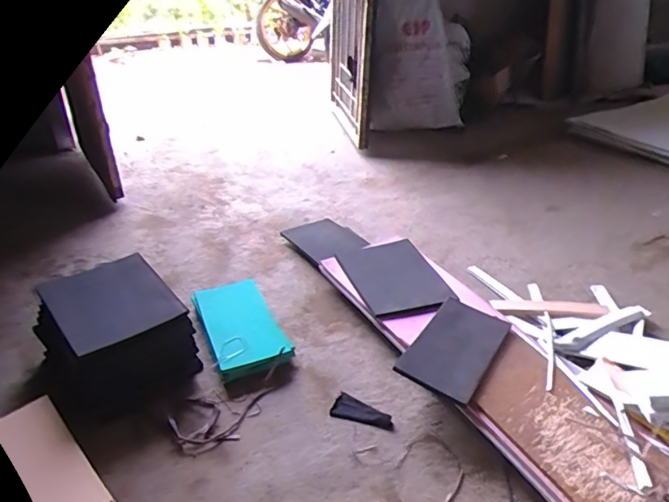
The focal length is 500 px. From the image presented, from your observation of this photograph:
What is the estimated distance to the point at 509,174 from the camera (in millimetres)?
2022

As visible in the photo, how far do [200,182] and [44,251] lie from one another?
66.5 cm

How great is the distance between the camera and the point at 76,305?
101.9cm

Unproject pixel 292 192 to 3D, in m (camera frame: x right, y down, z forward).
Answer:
(-0.154, -0.214, 1.822)

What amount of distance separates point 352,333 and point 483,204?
865 millimetres

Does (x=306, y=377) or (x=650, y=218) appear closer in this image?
(x=306, y=377)

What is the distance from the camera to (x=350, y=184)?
189.5 centimetres

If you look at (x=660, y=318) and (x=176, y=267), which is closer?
(x=660, y=318)

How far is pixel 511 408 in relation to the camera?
0.922 meters

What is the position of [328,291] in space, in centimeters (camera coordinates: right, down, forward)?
(-1.6, 10.7, 130.2)

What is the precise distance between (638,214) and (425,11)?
1.396 m

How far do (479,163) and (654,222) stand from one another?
686mm

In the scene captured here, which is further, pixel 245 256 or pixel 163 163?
pixel 163 163

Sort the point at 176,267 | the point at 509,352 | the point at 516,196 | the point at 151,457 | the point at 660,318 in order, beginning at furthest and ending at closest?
the point at 516,196
the point at 176,267
the point at 660,318
the point at 509,352
the point at 151,457

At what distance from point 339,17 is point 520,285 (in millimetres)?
1590

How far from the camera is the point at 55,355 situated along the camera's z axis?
1023mm

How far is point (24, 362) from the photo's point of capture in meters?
1.115

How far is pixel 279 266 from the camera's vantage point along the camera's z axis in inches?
55.14

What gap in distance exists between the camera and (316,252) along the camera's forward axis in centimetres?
134.4

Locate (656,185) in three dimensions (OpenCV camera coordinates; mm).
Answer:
(1232, -250, 1900)

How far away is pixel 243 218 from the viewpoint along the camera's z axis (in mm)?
1644

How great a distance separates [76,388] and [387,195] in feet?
3.960

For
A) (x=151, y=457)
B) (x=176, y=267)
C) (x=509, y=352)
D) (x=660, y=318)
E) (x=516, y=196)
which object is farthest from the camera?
(x=516, y=196)
